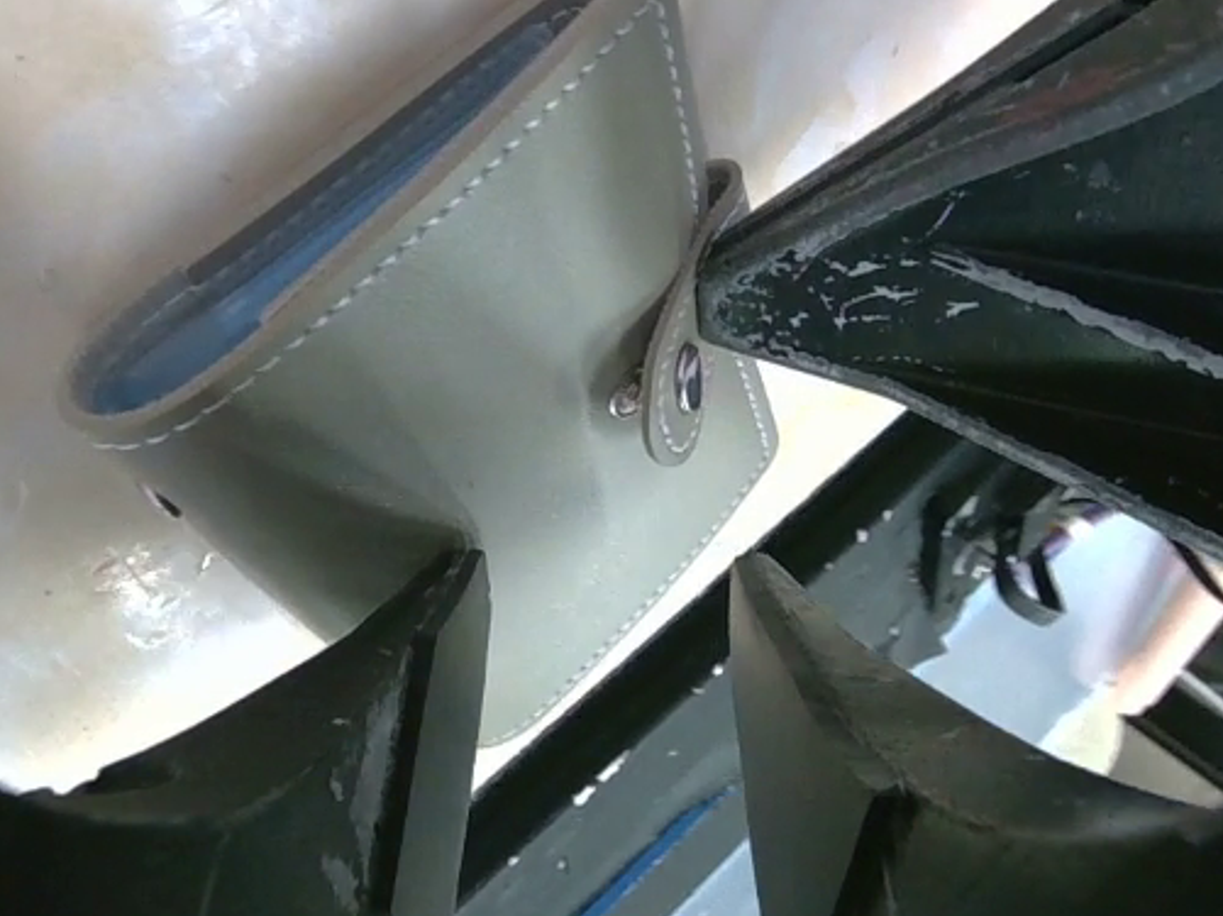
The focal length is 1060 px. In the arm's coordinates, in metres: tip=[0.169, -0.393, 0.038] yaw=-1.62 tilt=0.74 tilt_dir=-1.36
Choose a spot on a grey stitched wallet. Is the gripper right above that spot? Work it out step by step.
Grey stitched wallet: pixel (347, 389)
Spot straight below the gripper: (549, 540)
Error right in the picture ≈ -0.027 m
Error up in the picture ≈ 0.043 m
Picture right, in the arm's axes = (cos(yaw), sin(yaw)) = (cos(-1.62), sin(-1.62)) = (-0.049, -0.999)
Picture up, in the arm's axes = (-sin(yaw), cos(yaw)) = (0.999, -0.049)
Move = error right * picture right + error up * picture up = -0.027 * (-0.049, -0.999) + 0.043 * (0.999, -0.049) = (0.044, 0.025) m
Target = tip + move = (0.169, -0.393) + (0.044, 0.025) = (0.213, -0.368) m
Length of the move = sqrt(0.044^2 + 0.025^2) = 0.051 m
Lined up (within 0.02 m)? 0.051 >= 0.02, so no
